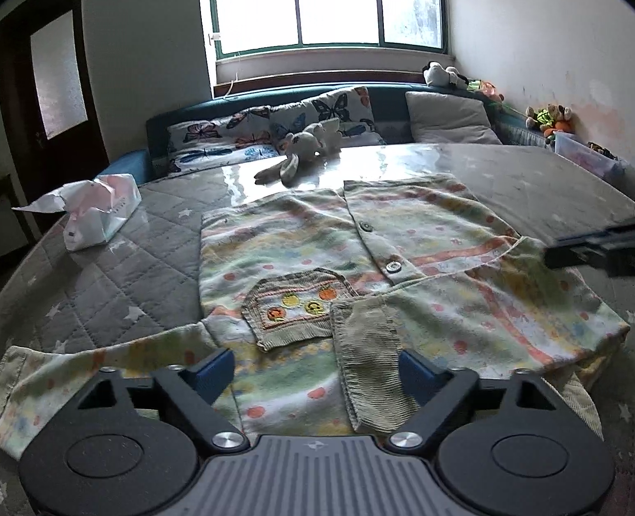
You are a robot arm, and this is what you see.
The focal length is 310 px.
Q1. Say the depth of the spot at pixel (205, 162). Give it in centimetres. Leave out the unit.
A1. 140.3

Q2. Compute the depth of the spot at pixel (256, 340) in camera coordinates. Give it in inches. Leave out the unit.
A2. 7.5

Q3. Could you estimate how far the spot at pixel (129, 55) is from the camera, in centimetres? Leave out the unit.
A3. 128.5

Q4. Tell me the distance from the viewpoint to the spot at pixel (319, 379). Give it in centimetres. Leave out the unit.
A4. 16.5

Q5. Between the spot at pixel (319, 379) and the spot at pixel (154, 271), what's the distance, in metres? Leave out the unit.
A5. 0.205

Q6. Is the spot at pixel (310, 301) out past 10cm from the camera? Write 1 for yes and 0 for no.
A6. 1

